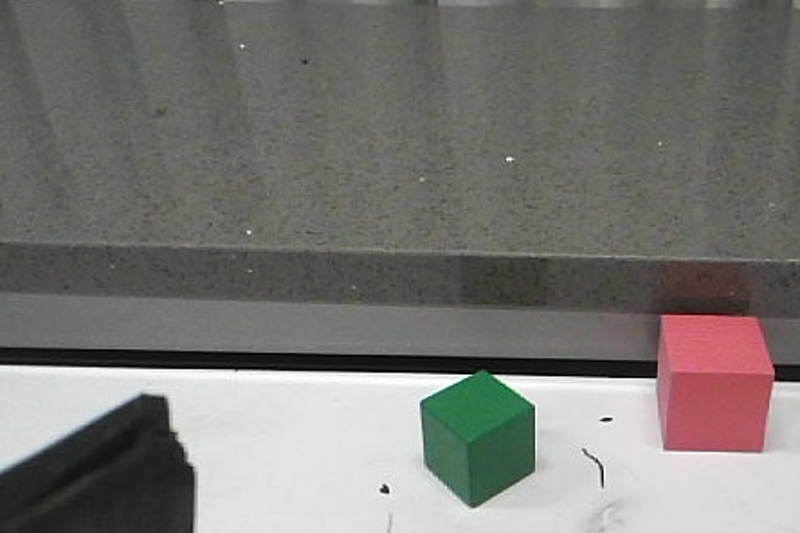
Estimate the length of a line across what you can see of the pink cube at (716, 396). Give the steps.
Actual span ≈ 8.1 cm
Edge pixels: (716, 316), (716, 449)
Span in pixels = 449 − 316 = 133 px
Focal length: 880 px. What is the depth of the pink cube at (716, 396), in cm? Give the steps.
Depth = focal length × actual span ÷ span in pixels = 880 × 8.1 ÷ 133 = 53.6 cm
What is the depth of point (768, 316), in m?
0.567
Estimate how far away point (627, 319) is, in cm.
57.5
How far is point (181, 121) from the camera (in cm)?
75.3
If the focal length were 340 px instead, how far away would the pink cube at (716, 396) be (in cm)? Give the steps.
Depth = focal length × actual span ÷ span in pixels = 340 × 8.1 ÷ 133 = 20.7 cm
